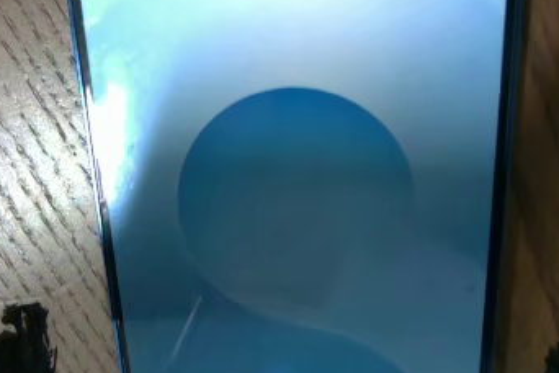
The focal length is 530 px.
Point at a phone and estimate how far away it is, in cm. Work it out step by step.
Location: (296, 40)
Opposite edges: (97, 190), (505, 190)
Span in the image = 505 - 97 = 408 px
Real span ≈ 7.9 cm
Depth = focal length * real span / span in the image = 530 * 7.9 / 408 = 10.3 cm
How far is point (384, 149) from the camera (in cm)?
10.0
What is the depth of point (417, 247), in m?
0.11
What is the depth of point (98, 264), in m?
0.11
